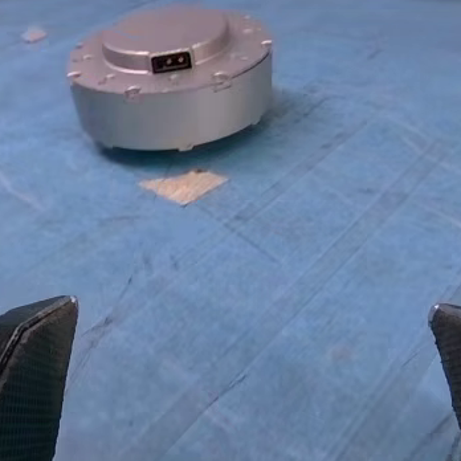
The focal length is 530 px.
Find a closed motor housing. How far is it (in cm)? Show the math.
Position in the image: (170, 76)
Edges: (69, 78), (270, 78)
Apparent size = 270 - 69 = 201 px
Real size ~ 8.7 cm
Depth = focal length * real size / apparent size = 530 * 8.7 / 201 = 22.9 cm
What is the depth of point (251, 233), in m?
0.183
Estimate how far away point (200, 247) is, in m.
0.180
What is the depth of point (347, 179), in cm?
20.1
